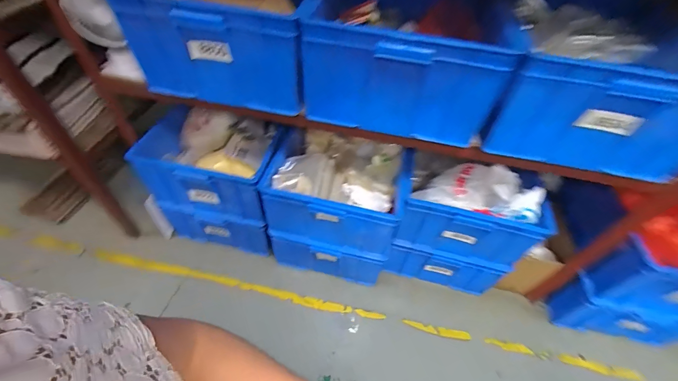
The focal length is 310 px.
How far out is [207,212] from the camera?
1068 mm

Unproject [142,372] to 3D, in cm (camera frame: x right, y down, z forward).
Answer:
(-13.1, 12.1, 20.3)

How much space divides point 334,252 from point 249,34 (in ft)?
2.23

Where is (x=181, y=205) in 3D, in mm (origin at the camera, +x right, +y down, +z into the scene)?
(-552, 54, 1072)

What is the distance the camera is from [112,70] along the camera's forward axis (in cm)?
85.1

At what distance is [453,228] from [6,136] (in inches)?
49.73

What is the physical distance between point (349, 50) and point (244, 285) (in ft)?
3.01

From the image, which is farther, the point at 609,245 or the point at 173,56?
the point at 609,245

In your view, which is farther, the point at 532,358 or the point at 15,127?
the point at 532,358

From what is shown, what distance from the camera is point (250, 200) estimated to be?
3.156 feet

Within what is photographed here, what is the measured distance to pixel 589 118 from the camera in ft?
1.97

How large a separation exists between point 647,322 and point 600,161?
679mm

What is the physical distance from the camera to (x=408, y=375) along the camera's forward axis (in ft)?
3.19

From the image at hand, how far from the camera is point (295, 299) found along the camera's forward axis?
1.12 metres

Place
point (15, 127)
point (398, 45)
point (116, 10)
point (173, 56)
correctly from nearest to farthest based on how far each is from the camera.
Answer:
point (398, 45) → point (116, 10) → point (173, 56) → point (15, 127)

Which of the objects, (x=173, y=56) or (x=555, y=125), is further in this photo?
(x=173, y=56)

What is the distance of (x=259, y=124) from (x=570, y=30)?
1.00 m

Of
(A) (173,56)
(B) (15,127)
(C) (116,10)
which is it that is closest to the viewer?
(C) (116,10)

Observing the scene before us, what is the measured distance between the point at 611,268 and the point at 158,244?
5.165 feet

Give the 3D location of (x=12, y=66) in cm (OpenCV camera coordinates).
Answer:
(-76.4, -29.1, 71.6)

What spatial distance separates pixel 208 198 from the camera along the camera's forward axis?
1005 mm

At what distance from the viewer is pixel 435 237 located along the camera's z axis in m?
0.98

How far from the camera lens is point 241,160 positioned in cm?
108.8
